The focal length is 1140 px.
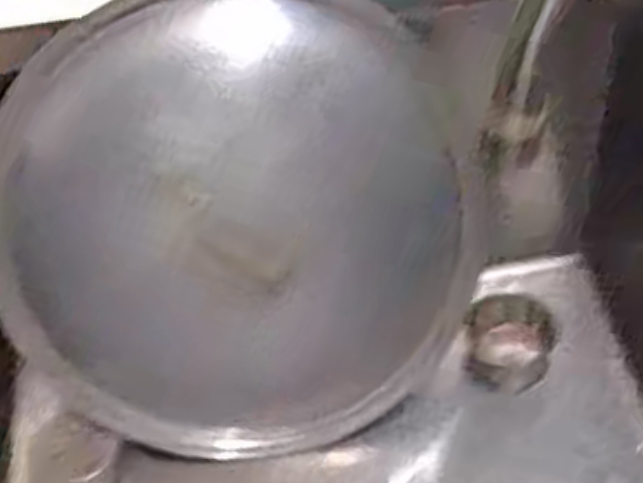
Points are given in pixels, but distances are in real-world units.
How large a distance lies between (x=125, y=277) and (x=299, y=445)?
0.592 ft

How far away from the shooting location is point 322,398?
0.85 m

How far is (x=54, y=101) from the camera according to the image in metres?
0.77

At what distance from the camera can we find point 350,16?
768mm

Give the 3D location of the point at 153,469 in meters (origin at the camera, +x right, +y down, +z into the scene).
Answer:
(-0.123, 0.168, 0.844)

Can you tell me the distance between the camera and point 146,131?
77.0 centimetres

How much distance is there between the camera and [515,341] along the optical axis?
35.68 inches

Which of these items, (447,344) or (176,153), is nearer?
(176,153)

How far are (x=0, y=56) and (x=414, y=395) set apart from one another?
38.4 centimetres

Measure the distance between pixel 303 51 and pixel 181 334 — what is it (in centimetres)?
22.3

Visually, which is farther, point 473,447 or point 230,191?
point 473,447

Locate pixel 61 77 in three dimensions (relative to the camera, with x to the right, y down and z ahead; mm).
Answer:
(-170, -108, 758)

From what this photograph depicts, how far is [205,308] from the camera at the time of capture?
0.82 metres

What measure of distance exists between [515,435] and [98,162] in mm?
374

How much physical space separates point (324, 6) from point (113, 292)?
0.25m

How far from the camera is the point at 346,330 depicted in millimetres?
845

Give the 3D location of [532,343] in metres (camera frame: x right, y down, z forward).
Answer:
(0.168, 0.081, 0.906)

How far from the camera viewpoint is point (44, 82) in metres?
0.76

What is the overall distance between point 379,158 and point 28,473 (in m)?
0.34

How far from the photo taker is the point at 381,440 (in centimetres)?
86.1
